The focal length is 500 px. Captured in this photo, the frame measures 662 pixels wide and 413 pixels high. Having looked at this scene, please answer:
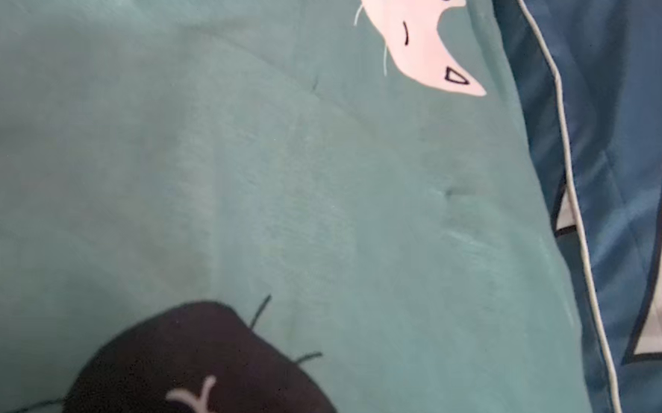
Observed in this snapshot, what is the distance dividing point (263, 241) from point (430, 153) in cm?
9.8

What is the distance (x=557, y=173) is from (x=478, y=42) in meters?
0.087

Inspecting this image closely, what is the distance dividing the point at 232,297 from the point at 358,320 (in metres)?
0.037

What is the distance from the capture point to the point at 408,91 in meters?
0.218

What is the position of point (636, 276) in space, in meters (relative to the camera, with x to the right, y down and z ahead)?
(0.150, 0.036, 0.313)

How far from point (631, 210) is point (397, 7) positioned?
6.67 inches

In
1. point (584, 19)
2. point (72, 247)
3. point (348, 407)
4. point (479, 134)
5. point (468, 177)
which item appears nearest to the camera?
point (72, 247)

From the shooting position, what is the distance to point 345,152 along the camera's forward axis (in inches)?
6.15

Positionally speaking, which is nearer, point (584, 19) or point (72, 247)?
point (72, 247)

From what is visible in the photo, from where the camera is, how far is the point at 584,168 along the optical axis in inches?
12.92

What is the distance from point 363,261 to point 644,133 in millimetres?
252

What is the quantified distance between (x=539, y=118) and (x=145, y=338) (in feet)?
1.000

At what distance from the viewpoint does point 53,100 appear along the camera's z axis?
9.3 cm

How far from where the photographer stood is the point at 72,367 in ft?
0.245

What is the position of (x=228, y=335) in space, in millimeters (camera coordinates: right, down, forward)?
(-20, 24, 96)

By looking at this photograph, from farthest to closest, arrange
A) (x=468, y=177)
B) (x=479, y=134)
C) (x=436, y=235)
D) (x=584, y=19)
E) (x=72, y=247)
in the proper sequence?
(x=584, y=19) > (x=479, y=134) > (x=468, y=177) > (x=436, y=235) > (x=72, y=247)

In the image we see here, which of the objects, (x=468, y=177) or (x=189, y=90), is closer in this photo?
(x=189, y=90)

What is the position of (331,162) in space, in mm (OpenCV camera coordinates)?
(-2, -11, 149)

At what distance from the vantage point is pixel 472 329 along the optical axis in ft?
0.530

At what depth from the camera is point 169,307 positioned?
0.297ft

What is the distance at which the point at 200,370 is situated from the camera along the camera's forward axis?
88 mm

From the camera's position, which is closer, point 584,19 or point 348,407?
point 348,407

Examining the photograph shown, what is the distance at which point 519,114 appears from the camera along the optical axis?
0.282 meters
